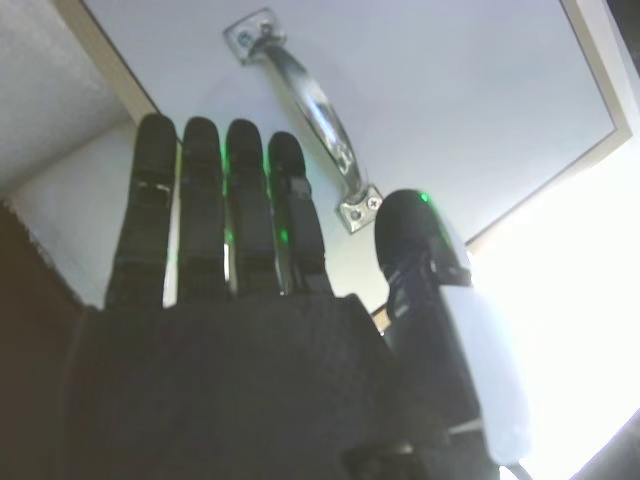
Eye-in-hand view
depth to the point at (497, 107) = 22 cm.
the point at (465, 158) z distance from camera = 22 cm.
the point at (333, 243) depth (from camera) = 21 cm.
